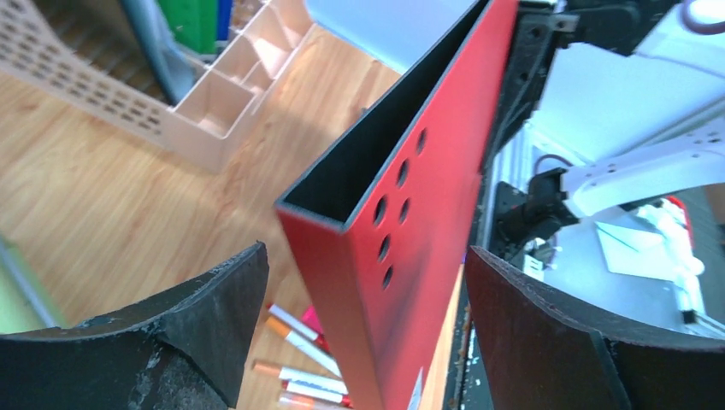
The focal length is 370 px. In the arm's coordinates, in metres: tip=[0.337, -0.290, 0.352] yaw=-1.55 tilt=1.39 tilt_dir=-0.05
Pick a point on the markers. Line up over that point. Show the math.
Markers: at (295, 376)
Spot straight below the gripper: (365, 251)
Error right in the picture ≈ 0.041 m, ignoring height (the point only appears left of the landing spot because of the viewpoint)
Error up in the picture ≈ -0.028 m
Picture right, in the arm's axes = (cos(yaw), sin(yaw)) = (cos(-1.55), sin(-1.55)) = (0.021, -1.000)
Picture up, in the arm's axes = (-sin(yaw), cos(yaw)) = (1.000, 0.021)
Move = error right × picture right + error up × picture up = 0.041 × (0.021, -1.000) + (-0.028) × (1.000, 0.021) = (-0.027, -0.042) m
New position = tip + move = (0.337, -0.290) + (-0.027, -0.042) = (0.310, -0.332) m
Length of the move = √((-0.027)² + (-0.042)²) = 0.050 m
Lined up already (within 0.02 m)? 0.050 ≥ 0.02, so no
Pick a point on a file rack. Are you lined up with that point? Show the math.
File rack: at (214, 111)
Spot straight below the gripper: (365, 251)
Error right in the picture ≈ -0.111 m
Error up in the picture ≈ 0.301 m
Picture right, in the arm's axes = (cos(yaw), sin(yaw)) = (cos(-1.55), sin(-1.55)) = (0.021, -1.000)
Picture up, in the arm's axes = (-sin(yaw), cos(yaw)) = (1.000, 0.021)
Move = error right × picture right + error up × picture up = -0.111 × (0.021, -1.000) + 0.301 × (1.000, 0.021) = (0.299, 0.117) m
New position = tip + move = (0.337, -0.290) + (0.299, 0.117) = (0.636, -0.173) m
Length of the move = √(0.299² + 0.117²) = 0.321 m
Lined up (within 0.02 m)? 0.321 ≥ 0.02, so no
